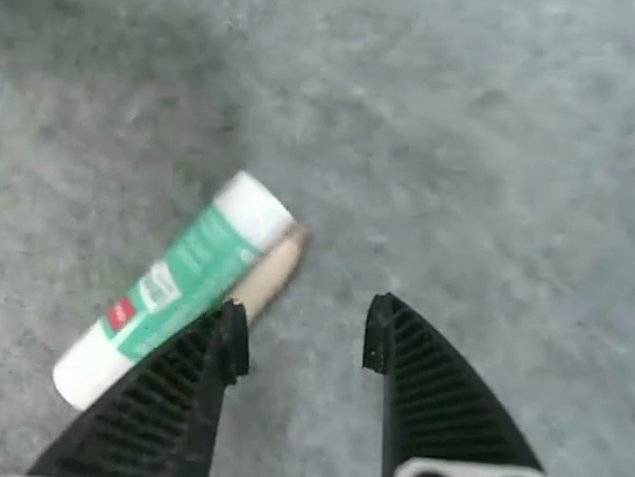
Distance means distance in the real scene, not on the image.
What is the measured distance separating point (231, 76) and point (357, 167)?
0.143ft

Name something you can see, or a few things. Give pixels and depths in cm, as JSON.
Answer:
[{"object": "glue stick", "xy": [175, 290], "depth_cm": 13.9}, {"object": "wooden pencil", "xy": [280, 267], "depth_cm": 14.5}]

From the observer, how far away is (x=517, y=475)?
76 mm

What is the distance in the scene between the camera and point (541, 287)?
6.28 inches

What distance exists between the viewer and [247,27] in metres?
0.147

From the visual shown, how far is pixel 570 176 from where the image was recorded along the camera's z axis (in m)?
0.156

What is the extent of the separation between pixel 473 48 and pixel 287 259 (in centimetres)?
7.8

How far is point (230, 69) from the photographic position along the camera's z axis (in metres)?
0.149

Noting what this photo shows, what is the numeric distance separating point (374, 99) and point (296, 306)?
0.064 m

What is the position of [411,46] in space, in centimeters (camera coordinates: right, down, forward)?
(2.6, -5.3, 15.0)

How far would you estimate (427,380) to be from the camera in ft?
0.336

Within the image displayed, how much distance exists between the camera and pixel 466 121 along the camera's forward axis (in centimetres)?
15.3

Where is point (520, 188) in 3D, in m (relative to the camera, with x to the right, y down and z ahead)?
(0.058, -0.014, 0.155)

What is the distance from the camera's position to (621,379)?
0.539 feet
